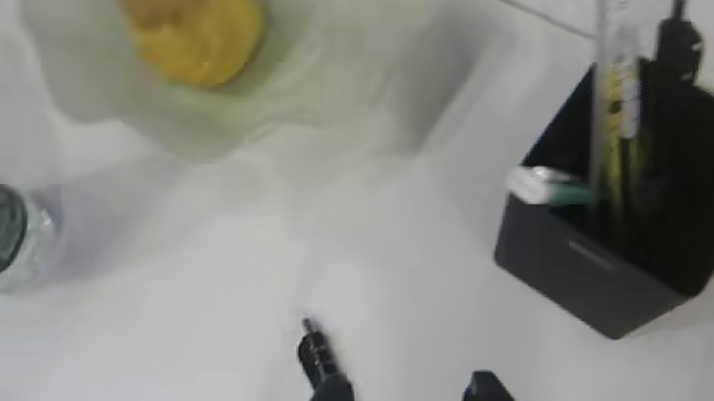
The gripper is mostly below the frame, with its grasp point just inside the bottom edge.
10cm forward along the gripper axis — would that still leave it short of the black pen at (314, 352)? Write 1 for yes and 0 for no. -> 1
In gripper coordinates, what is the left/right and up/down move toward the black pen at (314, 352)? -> Move 41mm to the left and 95mm down.
